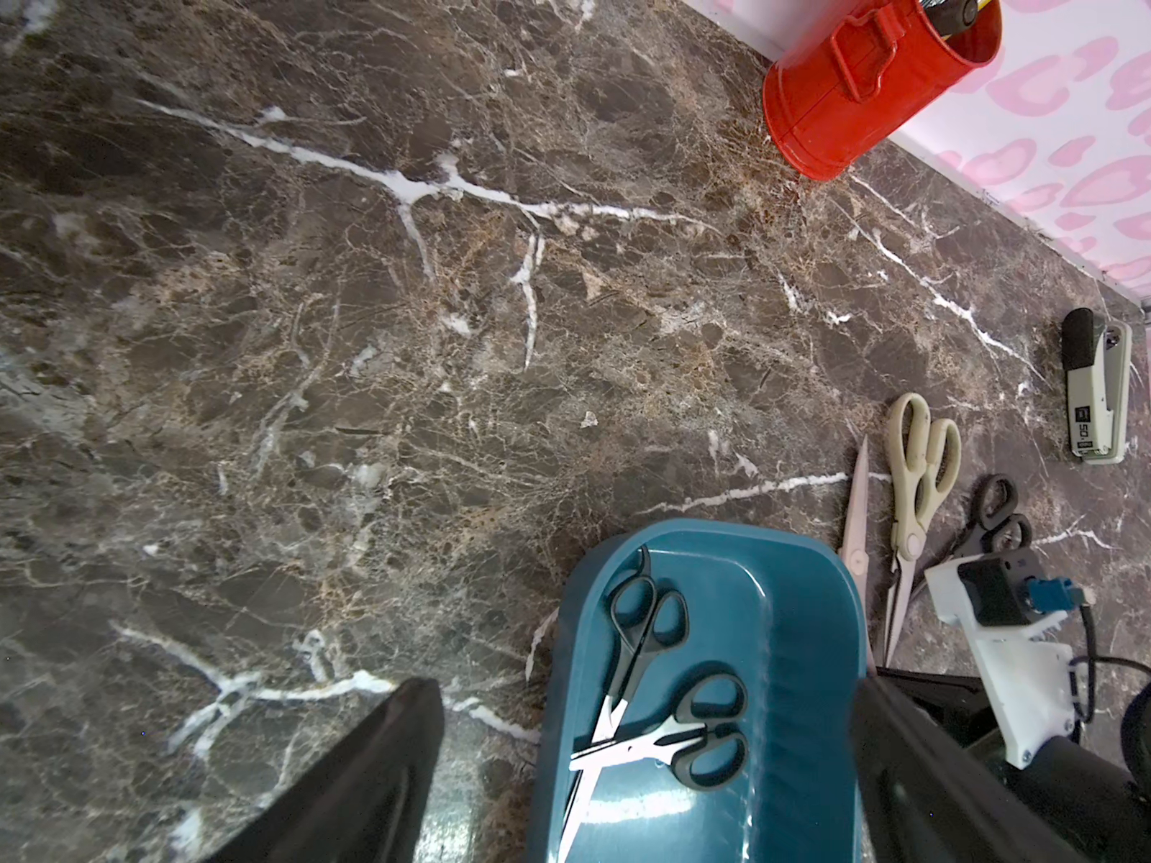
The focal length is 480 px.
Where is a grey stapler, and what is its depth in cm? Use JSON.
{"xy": [1093, 336], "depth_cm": 49.9}
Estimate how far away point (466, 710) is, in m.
0.228
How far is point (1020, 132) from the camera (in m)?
0.450
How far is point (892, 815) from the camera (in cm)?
8.3
